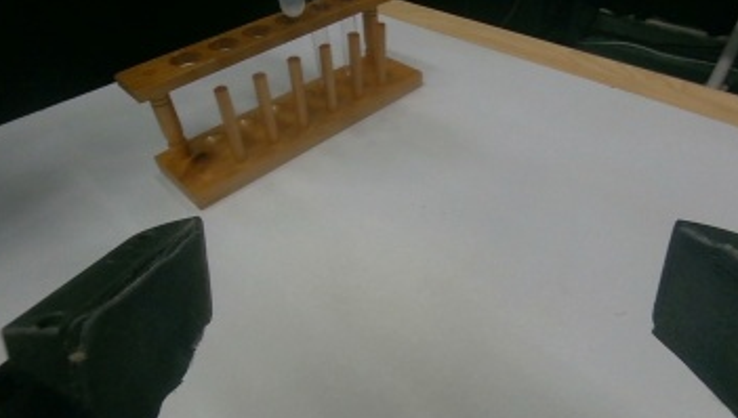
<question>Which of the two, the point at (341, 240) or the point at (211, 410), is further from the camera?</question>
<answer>The point at (341, 240).</answer>
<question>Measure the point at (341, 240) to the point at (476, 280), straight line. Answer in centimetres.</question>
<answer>9.0 cm.</answer>
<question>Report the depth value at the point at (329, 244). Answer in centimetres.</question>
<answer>30.0 cm.</answer>
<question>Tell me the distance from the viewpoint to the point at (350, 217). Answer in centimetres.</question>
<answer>31.8 cm.</answer>
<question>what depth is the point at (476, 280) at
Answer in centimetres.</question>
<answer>27.2 cm.</answer>
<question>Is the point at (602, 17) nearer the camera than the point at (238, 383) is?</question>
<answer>No.</answer>
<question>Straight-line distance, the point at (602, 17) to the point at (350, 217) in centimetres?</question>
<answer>213.7 cm.</answer>
